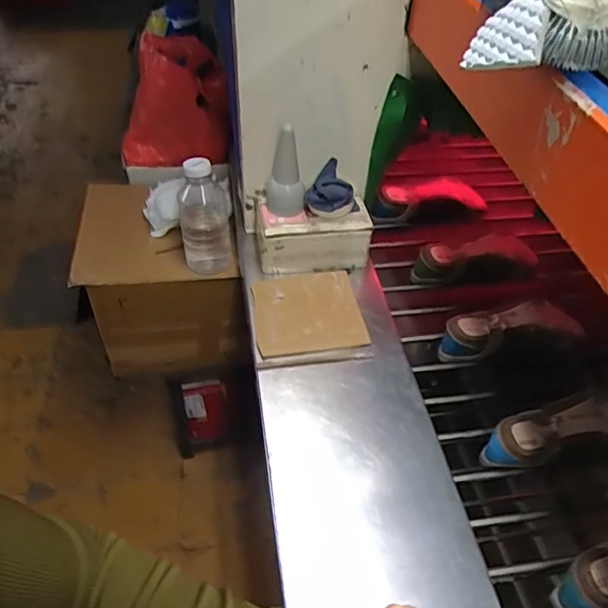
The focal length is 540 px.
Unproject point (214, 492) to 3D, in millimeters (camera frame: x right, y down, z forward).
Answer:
(-262, 554, 1598)

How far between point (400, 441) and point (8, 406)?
1.441 m

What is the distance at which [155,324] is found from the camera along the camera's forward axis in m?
1.190

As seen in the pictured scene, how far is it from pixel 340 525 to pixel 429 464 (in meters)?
0.145

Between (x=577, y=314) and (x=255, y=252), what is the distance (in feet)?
2.111

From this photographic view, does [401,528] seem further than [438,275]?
No

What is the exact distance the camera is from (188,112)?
1230 mm

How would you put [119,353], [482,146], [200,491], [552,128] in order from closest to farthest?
[552,128] < [119,353] < [482,146] < [200,491]

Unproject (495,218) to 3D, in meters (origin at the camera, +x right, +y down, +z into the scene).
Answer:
(0.439, -0.195, 1.248)

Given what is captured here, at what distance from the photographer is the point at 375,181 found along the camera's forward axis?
106.8cm

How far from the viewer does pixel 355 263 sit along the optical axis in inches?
39.37

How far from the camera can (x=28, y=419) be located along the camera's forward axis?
1702 millimetres

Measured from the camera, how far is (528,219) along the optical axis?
48.56 inches

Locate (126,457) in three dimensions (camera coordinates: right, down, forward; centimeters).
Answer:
(-53.4, 46.1, 163.7)

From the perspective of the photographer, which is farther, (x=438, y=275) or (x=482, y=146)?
(x=482, y=146)

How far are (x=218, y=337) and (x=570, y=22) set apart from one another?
962 mm

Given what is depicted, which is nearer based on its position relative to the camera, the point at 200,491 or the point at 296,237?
the point at 296,237

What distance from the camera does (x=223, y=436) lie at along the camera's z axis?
156.3cm

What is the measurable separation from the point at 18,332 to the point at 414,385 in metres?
1.627

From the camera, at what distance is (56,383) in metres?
1.760

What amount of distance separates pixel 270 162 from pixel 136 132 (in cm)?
50.8

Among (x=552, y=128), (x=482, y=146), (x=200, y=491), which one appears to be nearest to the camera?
(x=552, y=128)

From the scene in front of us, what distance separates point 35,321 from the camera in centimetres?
194.8
